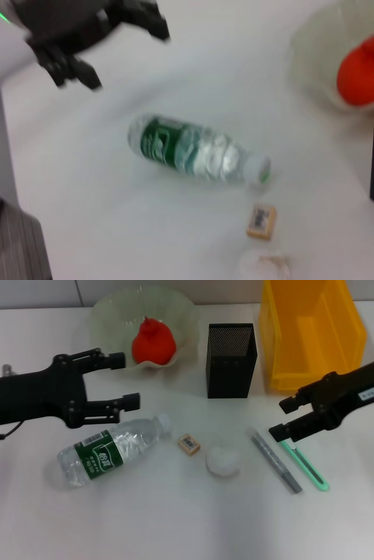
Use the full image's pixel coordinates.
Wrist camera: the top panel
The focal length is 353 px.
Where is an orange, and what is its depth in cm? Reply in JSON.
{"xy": [356, 70], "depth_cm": 38.0}
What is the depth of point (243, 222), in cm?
36.5
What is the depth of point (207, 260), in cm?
35.1
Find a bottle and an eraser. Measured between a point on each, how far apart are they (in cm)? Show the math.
Bottle: pixel (192, 151), depth ≈ 38.4 cm
Eraser: pixel (261, 222), depth ≈ 34.6 cm
Difference in the image plane ≈ 9.5 cm
Depth difference = 38.4 − 34.6 = 3.8 cm
Straight-line distance = √(difference in the image plane² + depth difference²) = √(9.5² + 3.8²) = 10.2 cm
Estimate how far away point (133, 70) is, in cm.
63.3
